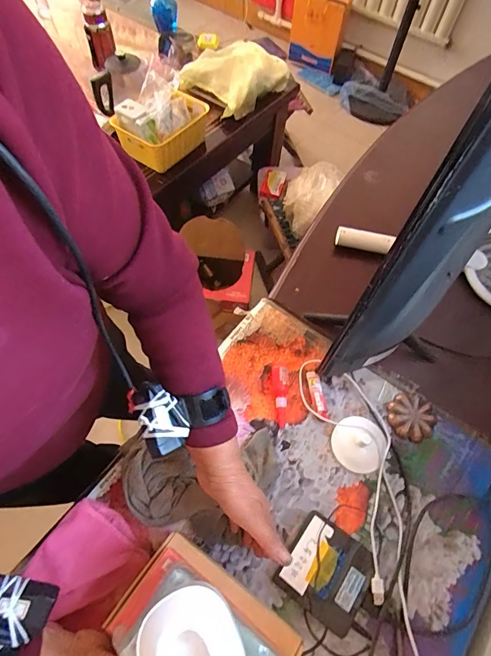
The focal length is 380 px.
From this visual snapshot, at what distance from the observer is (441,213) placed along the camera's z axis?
0.926 feet

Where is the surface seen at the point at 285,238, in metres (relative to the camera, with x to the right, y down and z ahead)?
(0.137, -0.308, 1.297)

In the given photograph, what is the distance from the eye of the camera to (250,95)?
4.216ft

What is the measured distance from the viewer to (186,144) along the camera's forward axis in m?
1.165

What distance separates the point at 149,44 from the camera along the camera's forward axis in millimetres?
1653

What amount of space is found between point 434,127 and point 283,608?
103.7cm

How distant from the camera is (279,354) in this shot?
2.098ft

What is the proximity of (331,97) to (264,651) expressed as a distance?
2.698m

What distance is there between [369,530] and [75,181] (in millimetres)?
545

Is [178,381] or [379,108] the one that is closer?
[178,381]

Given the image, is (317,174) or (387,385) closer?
(387,385)

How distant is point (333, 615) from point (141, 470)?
29.4 centimetres

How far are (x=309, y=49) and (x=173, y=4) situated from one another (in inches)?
51.43

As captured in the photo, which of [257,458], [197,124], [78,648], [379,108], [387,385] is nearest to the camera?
[78,648]

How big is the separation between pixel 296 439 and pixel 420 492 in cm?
19.2

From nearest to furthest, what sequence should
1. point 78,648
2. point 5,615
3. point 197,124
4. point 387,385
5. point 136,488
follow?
point 5,615, point 78,648, point 136,488, point 387,385, point 197,124

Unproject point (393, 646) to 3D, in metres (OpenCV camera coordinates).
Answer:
(0.180, 0.388, 0.462)

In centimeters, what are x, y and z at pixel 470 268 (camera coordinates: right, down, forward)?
(43.8, -11.6, 73.7)

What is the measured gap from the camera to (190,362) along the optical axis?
1.307ft

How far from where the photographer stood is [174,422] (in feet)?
1.270

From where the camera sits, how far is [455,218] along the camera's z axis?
0.289 metres

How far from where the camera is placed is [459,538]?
0.518 meters
